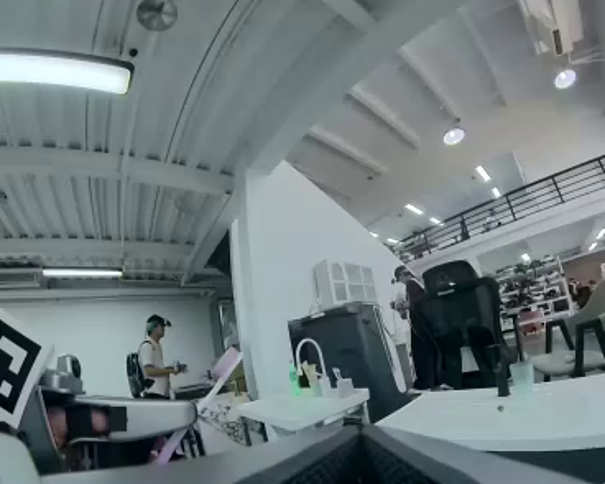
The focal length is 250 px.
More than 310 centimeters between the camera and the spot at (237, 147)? No.
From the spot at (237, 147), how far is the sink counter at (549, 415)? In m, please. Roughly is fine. ~2.70 meters.
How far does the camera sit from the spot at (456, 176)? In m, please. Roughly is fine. ~5.83 meters.
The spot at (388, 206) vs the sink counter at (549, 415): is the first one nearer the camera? No.
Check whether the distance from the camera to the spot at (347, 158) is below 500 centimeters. No.
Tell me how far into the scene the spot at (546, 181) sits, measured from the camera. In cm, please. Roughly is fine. ~411 centimeters.
